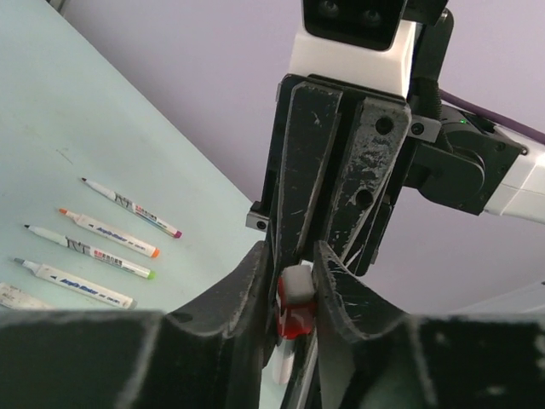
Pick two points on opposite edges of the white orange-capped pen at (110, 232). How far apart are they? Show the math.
Actual size ≈ 11.2 cm
Edges: (59, 210), (158, 254)
Size in pixels = √((158 - 59)² + (254 - 210)²) = 108 px
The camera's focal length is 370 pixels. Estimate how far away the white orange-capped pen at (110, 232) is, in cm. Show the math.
Depth = focal length · actual size / size in pixels = 370 · 11.2 / 108 = 38.4 cm
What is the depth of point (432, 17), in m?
0.150
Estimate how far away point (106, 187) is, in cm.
45.0
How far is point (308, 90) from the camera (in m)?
0.157
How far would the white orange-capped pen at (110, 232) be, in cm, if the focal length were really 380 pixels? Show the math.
Depth = focal length · actual size / size in pixels = 380 · 11.2 / 108 = 39.4 cm
